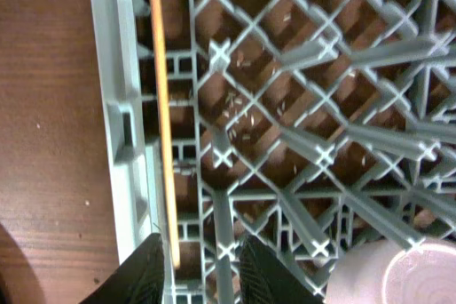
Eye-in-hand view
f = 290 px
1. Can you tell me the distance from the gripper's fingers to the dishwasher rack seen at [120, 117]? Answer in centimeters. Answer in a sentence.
From the end effector fingertips to the dishwasher rack seen at [120, 117] it is 8.7 cm.
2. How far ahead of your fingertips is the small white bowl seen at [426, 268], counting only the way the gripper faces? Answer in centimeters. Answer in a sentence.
The approach depth from the fingertips to the small white bowl seen at [426, 268] is about 6.2 cm.
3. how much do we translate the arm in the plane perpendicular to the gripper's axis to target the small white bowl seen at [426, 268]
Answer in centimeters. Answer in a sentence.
Lining up the fingers on the small white bowl seen at [426, 268] means moving them 14.4 cm to the right and 7.8 cm down.
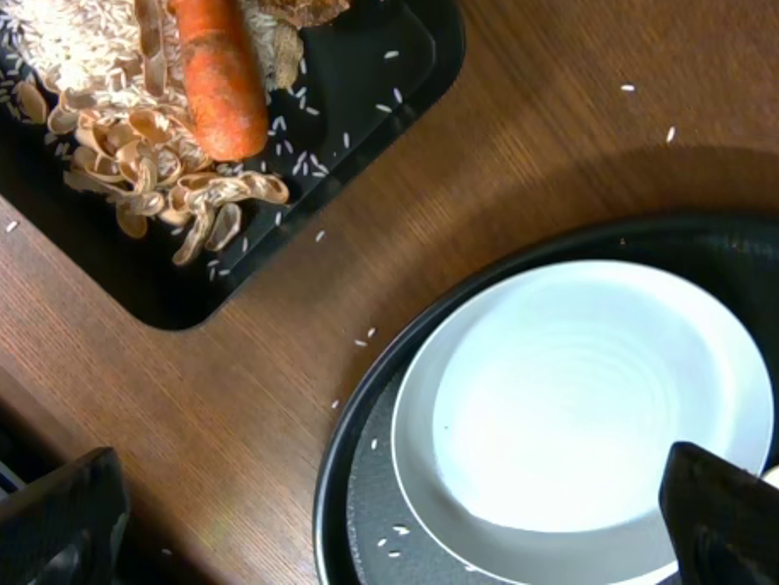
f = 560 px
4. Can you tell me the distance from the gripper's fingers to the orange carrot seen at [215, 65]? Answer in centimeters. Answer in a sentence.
From the end effector fingertips to the orange carrot seen at [215, 65] it is 18.4 cm.
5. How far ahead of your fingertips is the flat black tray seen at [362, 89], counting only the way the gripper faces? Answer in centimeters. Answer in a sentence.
The approach depth from the fingertips to the flat black tray seen at [362, 89] is about 19.2 cm.
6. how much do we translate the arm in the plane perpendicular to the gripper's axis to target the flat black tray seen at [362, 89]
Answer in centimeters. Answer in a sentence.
Lining up the fingers on the flat black tray seen at [362, 89] means moving them 1.7 cm to the left and 3.9 cm up.
